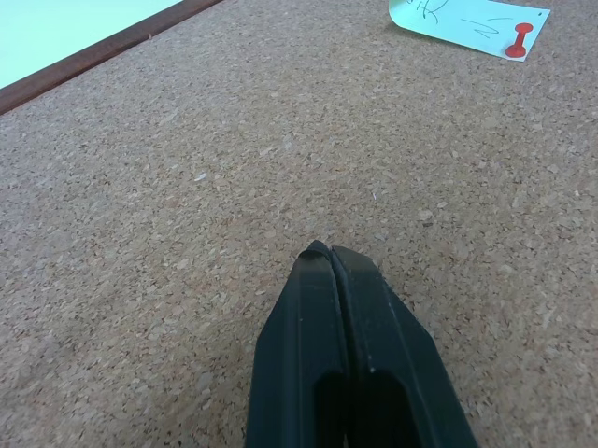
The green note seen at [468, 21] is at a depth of 185 millimeters.
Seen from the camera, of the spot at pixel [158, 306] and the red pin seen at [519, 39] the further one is the red pin seen at [519, 39].
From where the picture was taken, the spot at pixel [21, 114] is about 169 millimeters away.
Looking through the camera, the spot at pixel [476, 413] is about 82 millimeters away.
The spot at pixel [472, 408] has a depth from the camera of 83 millimeters.
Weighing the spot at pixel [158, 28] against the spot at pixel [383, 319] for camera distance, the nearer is the spot at pixel [383, 319].
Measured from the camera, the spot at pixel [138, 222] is 123 millimeters away.
